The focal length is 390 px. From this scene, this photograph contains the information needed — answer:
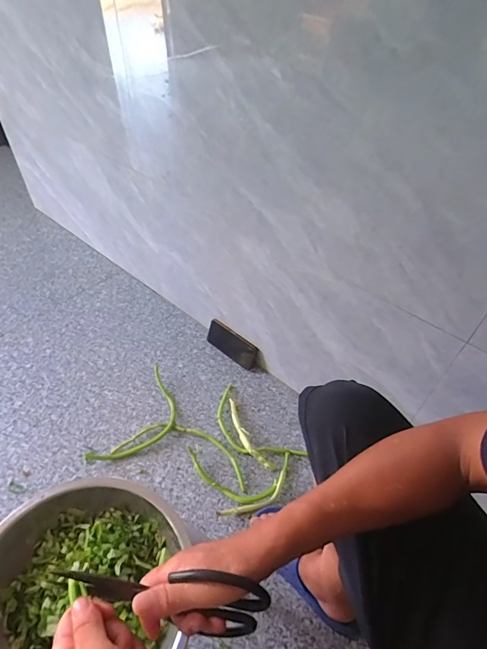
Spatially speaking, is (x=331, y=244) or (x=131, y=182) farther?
(x=131, y=182)

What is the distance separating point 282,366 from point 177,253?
409 mm

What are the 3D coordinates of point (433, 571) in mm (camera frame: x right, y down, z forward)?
(214, 280, 436)

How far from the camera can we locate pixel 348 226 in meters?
0.667

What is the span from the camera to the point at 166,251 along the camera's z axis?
1.079m

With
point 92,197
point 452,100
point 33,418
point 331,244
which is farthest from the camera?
point 92,197

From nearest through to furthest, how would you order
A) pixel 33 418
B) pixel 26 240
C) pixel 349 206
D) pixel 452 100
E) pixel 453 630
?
pixel 453 630 < pixel 452 100 < pixel 349 206 < pixel 33 418 < pixel 26 240

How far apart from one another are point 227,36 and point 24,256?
1082 millimetres

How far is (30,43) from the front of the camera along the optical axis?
97.5cm

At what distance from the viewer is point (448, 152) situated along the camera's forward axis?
0.507m

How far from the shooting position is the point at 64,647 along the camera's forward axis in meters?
0.308

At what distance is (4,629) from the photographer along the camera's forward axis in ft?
1.513

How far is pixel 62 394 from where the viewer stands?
99.2 centimetres

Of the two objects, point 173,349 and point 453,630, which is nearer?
point 453,630

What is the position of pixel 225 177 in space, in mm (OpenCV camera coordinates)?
(-36, -285, 779)

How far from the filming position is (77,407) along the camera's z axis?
966mm

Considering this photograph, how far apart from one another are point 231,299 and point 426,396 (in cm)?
49.9

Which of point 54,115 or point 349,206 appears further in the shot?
point 54,115

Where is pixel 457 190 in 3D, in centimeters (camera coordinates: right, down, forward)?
(27.1, -17.0, 51.6)

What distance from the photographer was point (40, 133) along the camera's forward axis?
1214 millimetres

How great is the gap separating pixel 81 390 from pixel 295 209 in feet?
2.308

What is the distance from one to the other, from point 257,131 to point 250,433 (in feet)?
2.121

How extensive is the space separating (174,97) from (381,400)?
654mm
